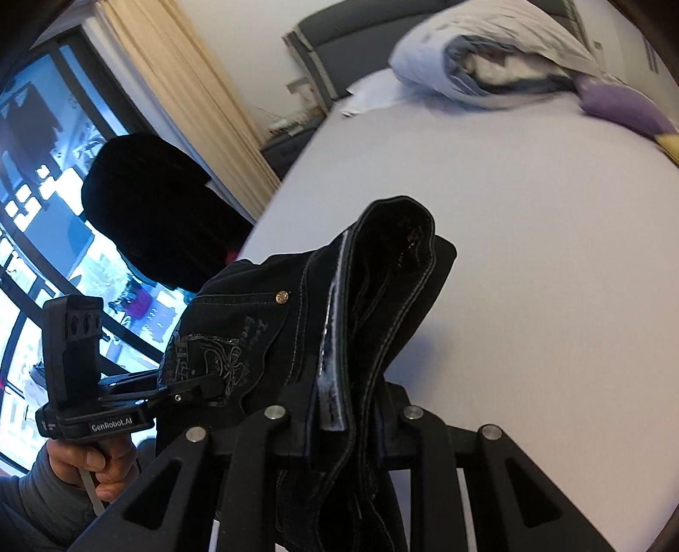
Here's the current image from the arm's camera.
the spot at <314, 195> camera range (millimeters):
629
the spot at <143, 186> camera range (millimeters):
829
the spot at <165, 307> camera range (millimeters):
2167
the spot at <508, 283> camera range (millimeters):
273
the spot at <412, 377> camera range (millimeters):
264
the spot at <369, 71> camera range (millimeters):
1303
depth reading for the spot at <405, 415> (millimeters):
79
true distance the spot at <314, 195> to the spot at <508, 283> (millimeters):
487
